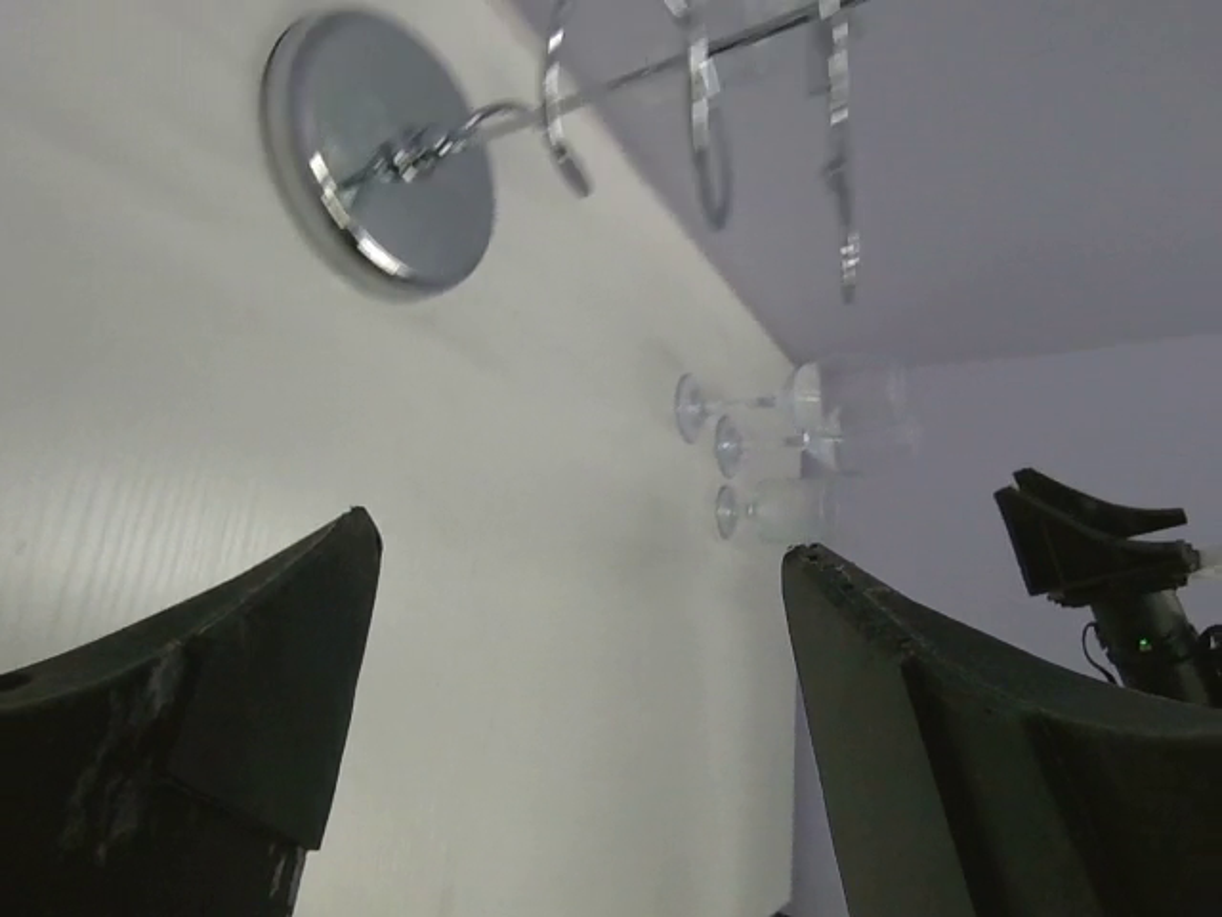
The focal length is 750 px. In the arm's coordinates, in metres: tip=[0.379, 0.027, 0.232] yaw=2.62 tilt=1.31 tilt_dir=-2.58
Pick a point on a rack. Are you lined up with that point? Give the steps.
Rack: at (375, 142)
Going straight down, the gripper lands at: (45, 568)
Gap right in the picture ≈ 0.114 m
Gap up in the picture ≈ 0.214 m
Picture right, in the arm's axes = (cos(yaw), sin(yaw)) = (cos(2.62), sin(2.62)) = (-0.867, 0.498)
Picture up, in the arm's axes = (-sin(yaw), cos(yaw)) = (-0.498, -0.867)
Move = gap right × picture right + gap up × picture up = 0.114 × (-0.867, 0.498) + 0.214 × (-0.498, -0.867) = (-0.205, -0.129) m
Goal = tip + move = (0.379, 0.027) + (-0.205, -0.129) = (0.174, -0.102) m
Distance to move = √((-0.205)² + (-0.129)²) = 0.242 m
Lined up (within 0.02 m)? 0.242 ≥ 0.02, so no
